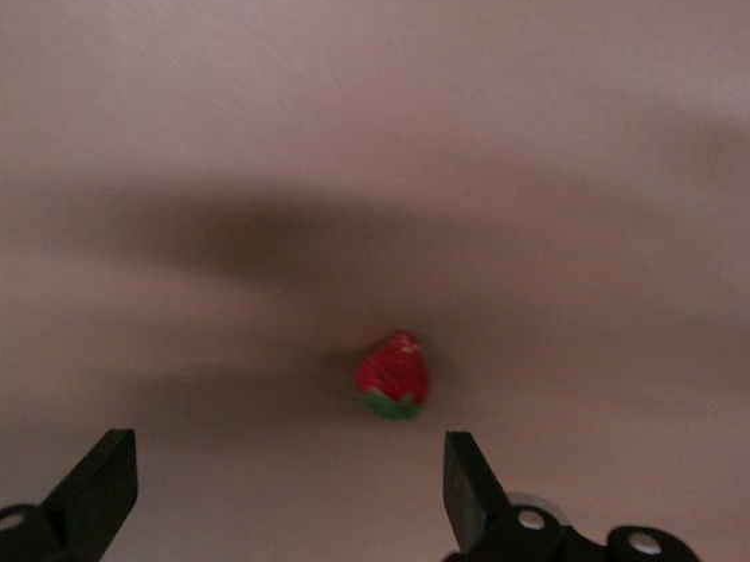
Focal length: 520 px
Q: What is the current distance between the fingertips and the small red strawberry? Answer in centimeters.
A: 7.0 centimetres
